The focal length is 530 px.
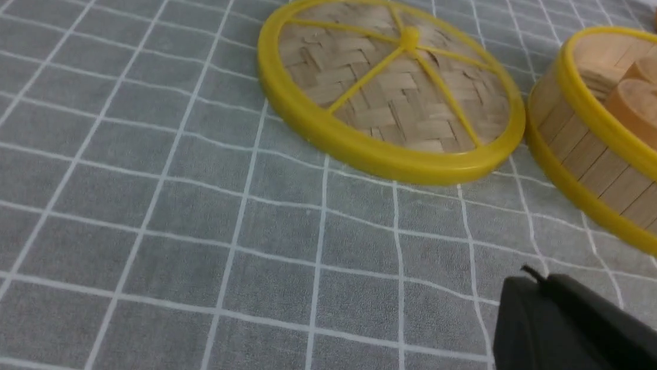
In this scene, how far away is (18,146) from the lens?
0.962ft

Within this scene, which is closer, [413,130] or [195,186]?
[195,186]

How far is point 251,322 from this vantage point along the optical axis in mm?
260

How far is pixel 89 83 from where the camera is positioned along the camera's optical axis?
34.1 cm

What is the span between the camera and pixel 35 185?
28.0cm

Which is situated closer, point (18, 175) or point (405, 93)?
point (18, 175)

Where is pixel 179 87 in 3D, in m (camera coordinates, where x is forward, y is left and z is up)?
(0.362, 0.101, 0.066)

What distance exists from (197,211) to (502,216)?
202 millimetres

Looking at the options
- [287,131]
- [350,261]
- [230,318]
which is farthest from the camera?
[287,131]

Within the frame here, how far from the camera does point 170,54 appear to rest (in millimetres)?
383

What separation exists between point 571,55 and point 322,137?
0.213 meters

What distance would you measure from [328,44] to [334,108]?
0.206ft

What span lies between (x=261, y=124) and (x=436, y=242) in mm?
138

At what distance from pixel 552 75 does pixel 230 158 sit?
0.875ft

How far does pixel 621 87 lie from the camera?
1.303 ft

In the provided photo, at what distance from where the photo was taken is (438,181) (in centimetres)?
36.4

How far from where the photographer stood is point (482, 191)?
1.237ft

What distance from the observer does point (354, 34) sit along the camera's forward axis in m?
0.406

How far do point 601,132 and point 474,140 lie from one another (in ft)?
0.277

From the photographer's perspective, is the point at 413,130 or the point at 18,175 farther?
the point at 413,130

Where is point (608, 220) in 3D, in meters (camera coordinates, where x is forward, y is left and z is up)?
(0.382, -0.199, -0.025)

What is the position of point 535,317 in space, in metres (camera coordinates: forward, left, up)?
(0.097, -0.037, -0.024)

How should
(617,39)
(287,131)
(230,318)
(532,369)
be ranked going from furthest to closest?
(617,39) > (287,131) > (230,318) > (532,369)
